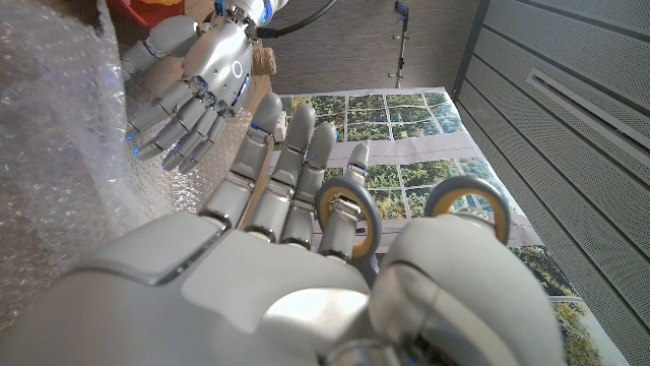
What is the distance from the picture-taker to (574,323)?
457mm

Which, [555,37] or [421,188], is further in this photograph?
[555,37]

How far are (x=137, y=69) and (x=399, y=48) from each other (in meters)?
2.139

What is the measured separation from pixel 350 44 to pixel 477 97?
1.154 meters

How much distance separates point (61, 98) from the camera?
223mm

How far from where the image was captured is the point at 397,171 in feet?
2.638

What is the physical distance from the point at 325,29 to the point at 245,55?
1.876 meters

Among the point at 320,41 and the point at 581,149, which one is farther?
the point at 320,41

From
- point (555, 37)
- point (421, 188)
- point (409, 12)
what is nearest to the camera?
point (421, 188)

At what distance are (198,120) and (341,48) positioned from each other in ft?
6.541

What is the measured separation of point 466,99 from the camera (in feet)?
6.821

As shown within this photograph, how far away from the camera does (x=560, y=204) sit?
47.76 inches

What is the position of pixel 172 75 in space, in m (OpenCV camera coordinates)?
(-0.260, -0.176, 0.374)

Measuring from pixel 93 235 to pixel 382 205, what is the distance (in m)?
0.633

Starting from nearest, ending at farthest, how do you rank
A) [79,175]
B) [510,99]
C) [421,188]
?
1. [79,175]
2. [421,188]
3. [510,99]

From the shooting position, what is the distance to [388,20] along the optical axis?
6.015 feet

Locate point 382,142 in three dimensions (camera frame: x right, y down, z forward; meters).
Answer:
(0.219, -0.182, 0.931)

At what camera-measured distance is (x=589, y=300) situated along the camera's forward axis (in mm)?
1075

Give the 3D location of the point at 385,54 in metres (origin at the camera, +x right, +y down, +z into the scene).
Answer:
(0.495, -1.108, 1.989)

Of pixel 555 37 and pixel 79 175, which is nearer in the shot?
pixel 79 175

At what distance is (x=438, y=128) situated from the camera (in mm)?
937

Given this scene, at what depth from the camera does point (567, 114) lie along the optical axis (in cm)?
117.2

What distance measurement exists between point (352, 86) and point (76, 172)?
2.178 meters
